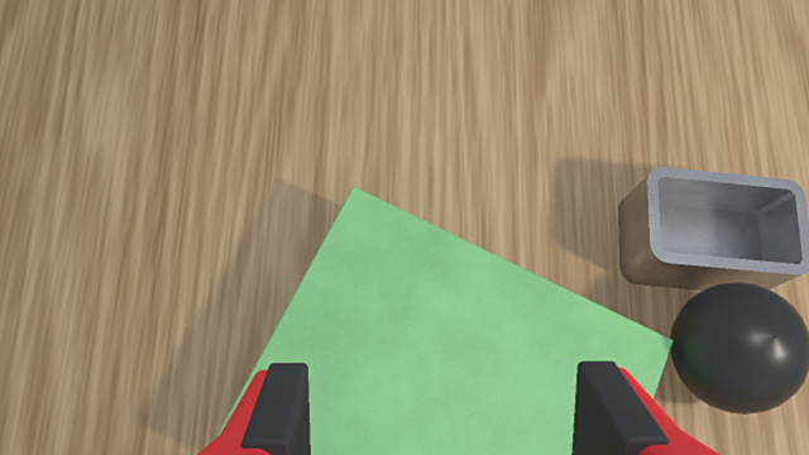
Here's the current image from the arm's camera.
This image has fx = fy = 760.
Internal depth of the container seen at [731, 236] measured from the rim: 0.04m
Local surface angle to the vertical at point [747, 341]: 67°
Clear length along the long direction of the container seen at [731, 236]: 0.08m
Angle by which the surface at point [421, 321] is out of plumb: 90°
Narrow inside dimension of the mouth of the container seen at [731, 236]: 0.04m
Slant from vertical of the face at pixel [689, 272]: 0°
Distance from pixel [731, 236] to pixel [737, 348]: 0.10m
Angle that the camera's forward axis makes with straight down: 20°
